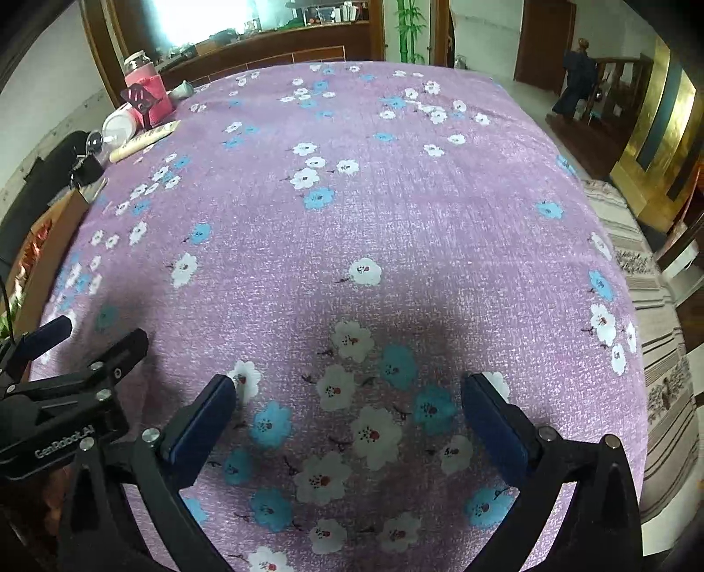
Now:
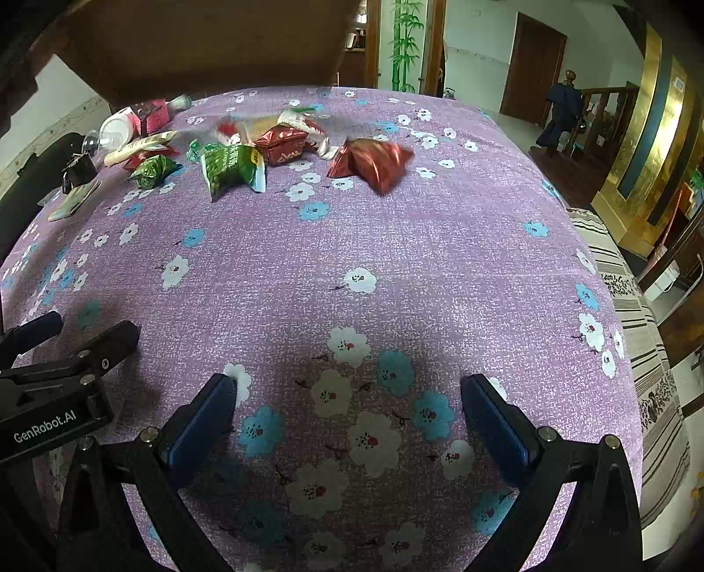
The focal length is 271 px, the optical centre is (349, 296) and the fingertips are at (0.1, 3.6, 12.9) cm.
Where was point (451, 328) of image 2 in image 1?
[456, 320]
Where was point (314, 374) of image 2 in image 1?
[320, 370]
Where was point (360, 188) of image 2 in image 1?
[366, 171]
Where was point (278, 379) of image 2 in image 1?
[286, 375]
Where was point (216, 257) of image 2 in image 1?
[223, 253]
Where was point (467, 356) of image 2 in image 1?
[472, 350]
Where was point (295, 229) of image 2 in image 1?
[300, 219]
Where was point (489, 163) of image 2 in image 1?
[501, 138]
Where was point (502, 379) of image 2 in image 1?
[506, 374]
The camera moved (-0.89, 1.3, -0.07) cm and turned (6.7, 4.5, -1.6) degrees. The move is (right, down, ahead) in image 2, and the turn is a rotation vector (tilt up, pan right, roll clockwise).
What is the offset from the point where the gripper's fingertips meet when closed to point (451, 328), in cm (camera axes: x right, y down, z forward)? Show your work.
Same point in image 1: (456, 320)
Lens distortion: small
With the camera's turn undone = (456, 320) rotated by (-6.7, -4.5, 1.6) degrees = (433, 354)
Parallax in y = 354 − 328 = 26 px
Pixels from centre = 354 − 296 = 58 px
Depth = (focal length × move down − pixels from centre × move ahead) ÷ parallax = (271 × 1.3 − 58 × (-0.07)) ÷ 26 = (352.3 − (-4.06)) ÷ 26 = 356.36 ÷ 26 = 13.7 cm
Right of the camera ≈ 5.5 cm
Down from the camera ≈ 1.7 cm
From the fingertips = (right, down, depth) − fingertips = (5.5, 1.7, 13.7) − (0.1, 3.6, 12.9) = (5.4, -1.9, 0.8) cm
Would closing now pinch that exact spot? no
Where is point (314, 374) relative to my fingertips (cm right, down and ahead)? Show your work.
Same point in image 1: (320, 370)
Lens distortion: small
With the camera's turn undone = (320, 370) rotated by (-6.7, -4.5, 1.6) degrees = (294, 405)
Parallax in y = 405 − 374 = 31 px
Pixels from centre = 405 − 296 = 109 px
Depth = (focal length × move down − pixels from centre × move ahead) ÷ parallax = (271 × 1.3 − 109 × (-0.07)) ÷ 31 = (352.3 − (-7.63)) ÷ 31 = 359.93 ÷ 31 = 11.6 cm
Right of the camera ≈ -1.5 cm
Down from the camera ≈ 3.5 cm
From the fingertips = (right, down, depth) − fingertips = (-1.5, 3.5, 11.6) − (0.1, 3.6, 12.9) = (-1.6, -0.1, -1.3) cm
Would closing now pinch that exact spot? yes
